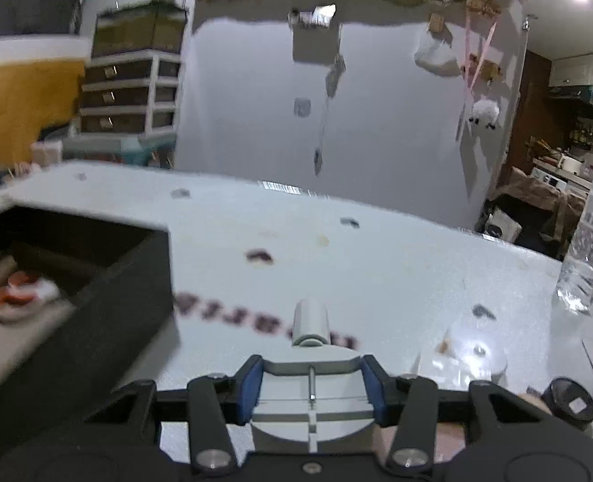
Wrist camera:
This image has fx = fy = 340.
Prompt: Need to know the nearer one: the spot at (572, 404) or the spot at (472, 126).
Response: the spot at (572, 404)

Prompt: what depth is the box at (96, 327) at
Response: 5.6 inches

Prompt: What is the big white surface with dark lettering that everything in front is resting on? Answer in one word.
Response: Table

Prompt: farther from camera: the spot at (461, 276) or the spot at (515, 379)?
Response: the spot at (461, 276)

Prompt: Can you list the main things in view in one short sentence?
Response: There is a white table with a black open box, a clear container and some small items on it, with a drawer unit, a pale wall with hanging items and part of a kitchen behind, and a black and blue gripper in front.

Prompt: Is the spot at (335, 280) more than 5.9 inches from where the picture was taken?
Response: yes

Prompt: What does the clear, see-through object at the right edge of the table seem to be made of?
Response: Clear plastic or glass

